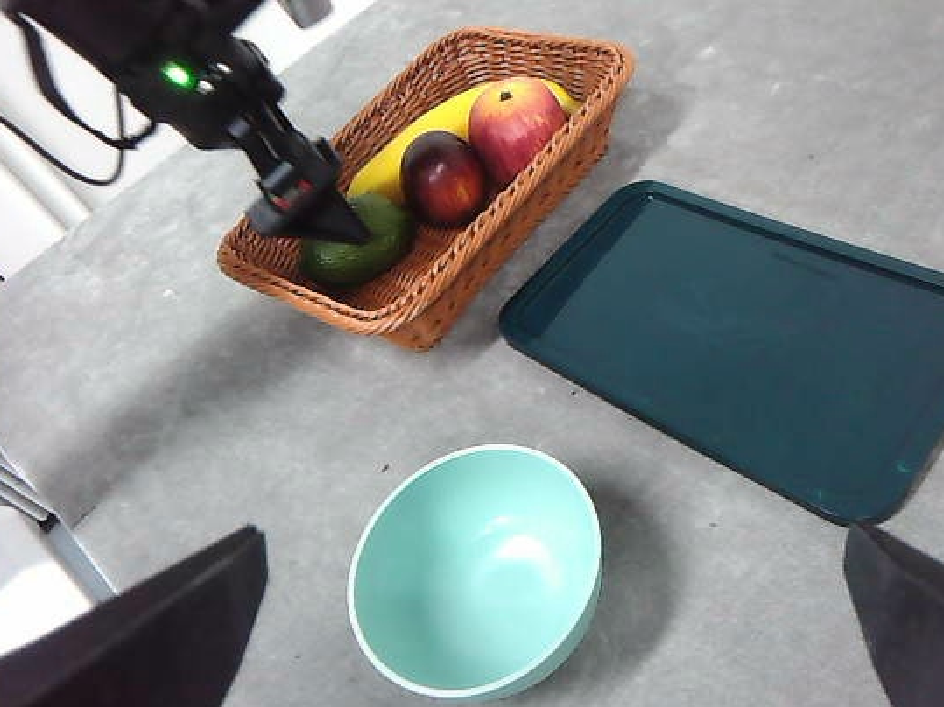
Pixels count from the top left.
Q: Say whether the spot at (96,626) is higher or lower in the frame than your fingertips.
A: In the frame, the spot at (96,626) appears lower than the fingertips.
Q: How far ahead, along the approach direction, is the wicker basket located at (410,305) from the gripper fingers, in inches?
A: Estimated 13.4 inches.
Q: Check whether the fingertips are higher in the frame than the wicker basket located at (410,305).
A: No.
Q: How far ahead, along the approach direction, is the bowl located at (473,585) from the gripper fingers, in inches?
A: Estimated 9.0 inches.
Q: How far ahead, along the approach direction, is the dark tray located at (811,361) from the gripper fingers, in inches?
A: Estimated 11.8 inches.
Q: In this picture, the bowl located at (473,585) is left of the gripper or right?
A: Going by the photo, left.
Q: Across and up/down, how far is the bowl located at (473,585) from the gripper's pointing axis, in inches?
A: The alignment correction needed for the bowl located at (473,585) in the tool frame is 1.6 inches to the left and 7.1 inches down.
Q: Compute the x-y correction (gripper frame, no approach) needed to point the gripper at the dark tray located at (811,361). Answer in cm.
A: Aligning the claw with the dark tray located at (811,361) in the gripper's own frame takes 14.0 centimeters to the right and 8.6 centimeters down.
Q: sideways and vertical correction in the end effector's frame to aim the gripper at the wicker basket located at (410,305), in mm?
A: Shift 85 millimeters to the left and 66 millimeters down.
